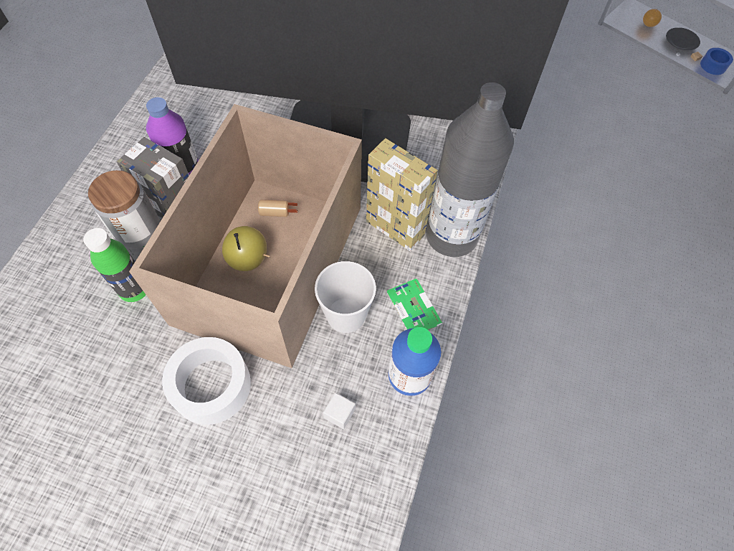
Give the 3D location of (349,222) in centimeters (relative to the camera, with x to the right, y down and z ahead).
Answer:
(-2.8, -8.5, 89.9)

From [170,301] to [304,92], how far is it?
1.354ft

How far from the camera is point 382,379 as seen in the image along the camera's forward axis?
0.814 metres

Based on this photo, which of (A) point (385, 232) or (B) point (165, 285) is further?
(A) point (385, 232)

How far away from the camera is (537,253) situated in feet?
6.221

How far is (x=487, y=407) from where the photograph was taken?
164.5cm

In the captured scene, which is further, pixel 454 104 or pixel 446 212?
pixel 454 104

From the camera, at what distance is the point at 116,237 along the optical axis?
2.755 feet

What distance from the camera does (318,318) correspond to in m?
0.858

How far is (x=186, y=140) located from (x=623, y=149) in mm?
1761

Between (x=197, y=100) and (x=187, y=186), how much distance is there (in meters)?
0.377

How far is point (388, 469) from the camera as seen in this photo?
755 mm

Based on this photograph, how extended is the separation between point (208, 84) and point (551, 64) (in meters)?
1.808

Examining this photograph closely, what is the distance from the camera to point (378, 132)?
1023 mm

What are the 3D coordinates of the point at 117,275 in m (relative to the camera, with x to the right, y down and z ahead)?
(-0.350, -0.001, 0.792)

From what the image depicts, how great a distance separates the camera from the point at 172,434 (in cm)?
77.1
